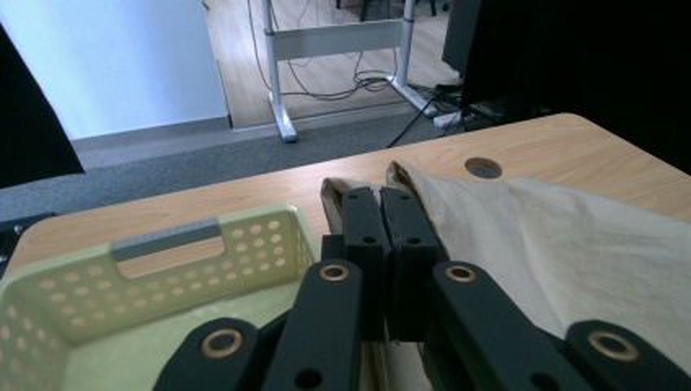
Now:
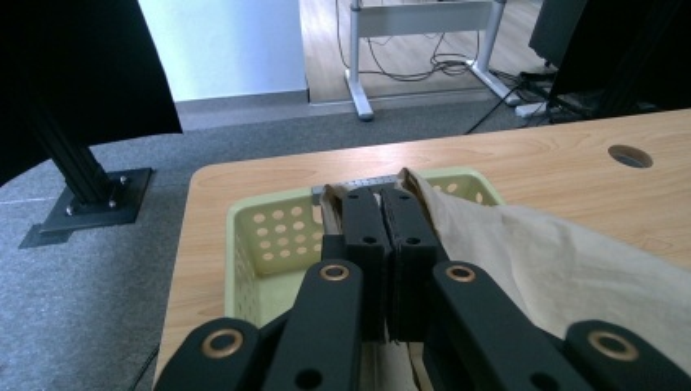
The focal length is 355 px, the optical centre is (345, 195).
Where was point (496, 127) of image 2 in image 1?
[416, 139]
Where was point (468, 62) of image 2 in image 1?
[388, 78]
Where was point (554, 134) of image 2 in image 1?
[418, 151]
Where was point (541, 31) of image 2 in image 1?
[450, 46]
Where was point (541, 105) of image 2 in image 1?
[456, 114]
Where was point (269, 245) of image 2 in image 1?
[77, 308]
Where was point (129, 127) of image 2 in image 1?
[17, 172]
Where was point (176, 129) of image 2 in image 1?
[77, 169]
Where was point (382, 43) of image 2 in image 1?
[302, 64]
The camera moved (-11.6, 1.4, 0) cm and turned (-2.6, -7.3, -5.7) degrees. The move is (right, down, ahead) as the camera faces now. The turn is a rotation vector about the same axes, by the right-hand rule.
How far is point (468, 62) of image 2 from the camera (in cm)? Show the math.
Match in image 1: (388, 78)
Lens distortion: small
Corrected for the turn = (388, 78) rotated by (2.6, 7.3, 5.7) degrees = (449, 64)
Shift in x = 449 - 468 = -19 px
Pixels from centre = 449 - 345 = 104 px
Depth = (focal length * move right - pixels from centre * move ahead) / shift = (355 * (-11.6) - 104 * 0) / (-19) = (-4118 - 0) / (-19) = -4118 / (-19) = 216.7 cm
